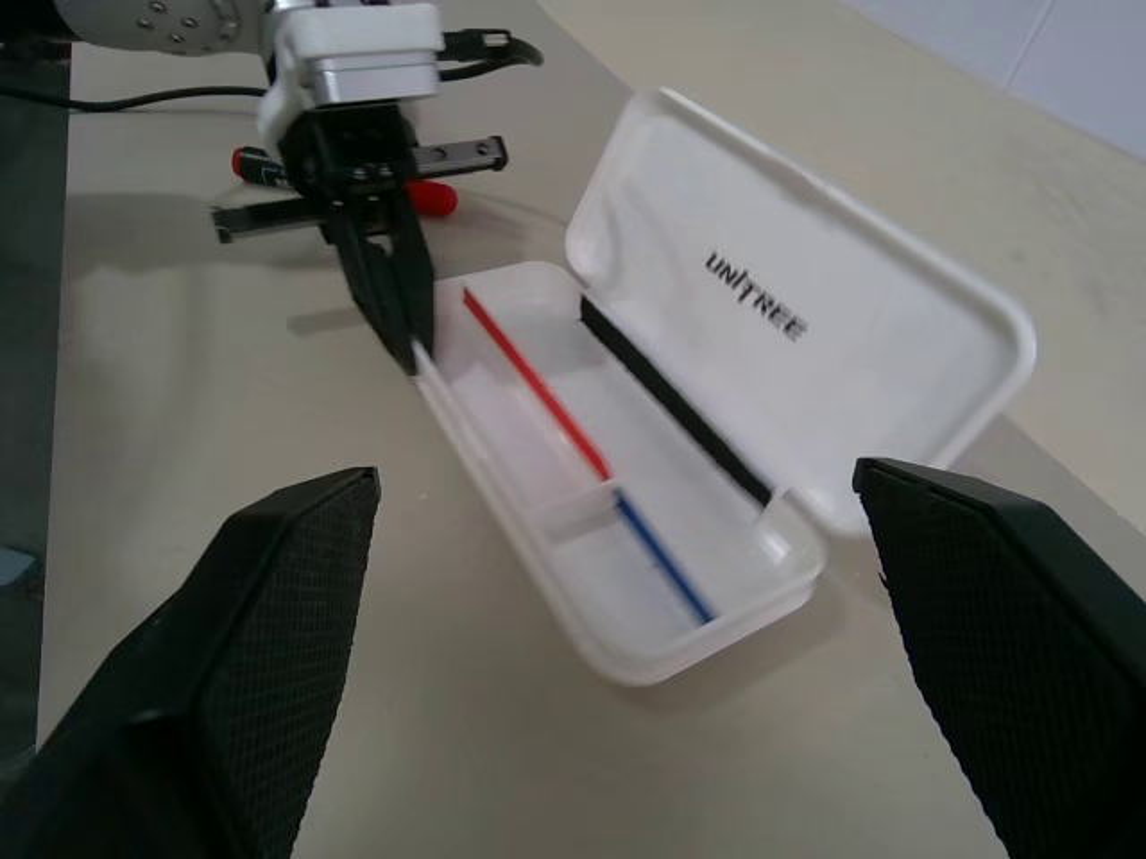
Q: Give the position of the lid in the camera frame (x right, y down, z forward), in millimetres.
A: (89, -31, 241)
Q: From the gripper camera's point of view, where exactly is the black strip? Please answer with x, y, z in millimetres using the axes x right, y down, z forward.
A: (26, -37, 320)
